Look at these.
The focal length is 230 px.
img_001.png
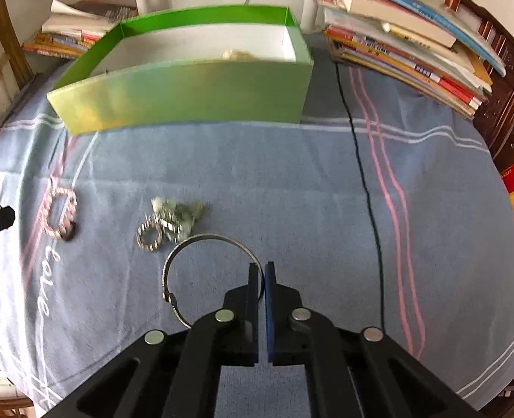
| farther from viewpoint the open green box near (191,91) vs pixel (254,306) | The open green box near (191,91) |
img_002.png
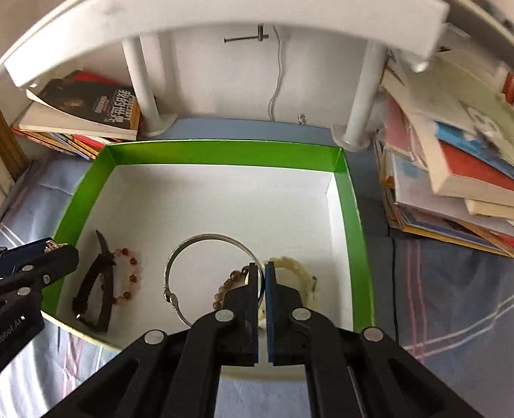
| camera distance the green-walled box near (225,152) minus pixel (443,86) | 10.3 cm |
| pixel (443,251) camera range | 20.5 cm |
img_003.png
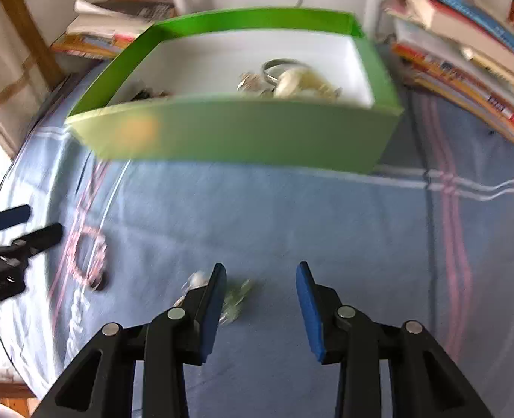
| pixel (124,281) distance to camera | 15.7 cm |
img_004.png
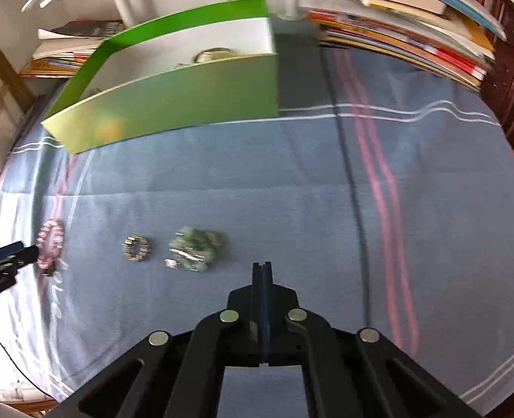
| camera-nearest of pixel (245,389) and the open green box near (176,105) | Pixel (245,389) |
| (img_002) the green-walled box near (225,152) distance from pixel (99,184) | 15.4 cm |
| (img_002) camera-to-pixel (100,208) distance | 22.8 cm |
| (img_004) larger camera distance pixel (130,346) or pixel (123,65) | Pixel (123,65) |
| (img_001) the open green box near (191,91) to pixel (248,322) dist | 18.5 cm |
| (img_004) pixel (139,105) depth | 18.3 cm |
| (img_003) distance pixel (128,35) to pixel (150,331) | 46.1 cm |
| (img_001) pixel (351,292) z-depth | 15.0 cm |
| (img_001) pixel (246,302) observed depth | 8.8 cm |
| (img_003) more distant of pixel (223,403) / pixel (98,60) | Pixel (98,60) |
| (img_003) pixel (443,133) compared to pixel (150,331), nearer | Pixel (150,331) |
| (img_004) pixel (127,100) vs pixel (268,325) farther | Pixel (127,100) |
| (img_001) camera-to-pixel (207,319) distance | 7.4 cm |
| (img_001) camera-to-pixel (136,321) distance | 13.5 cm |
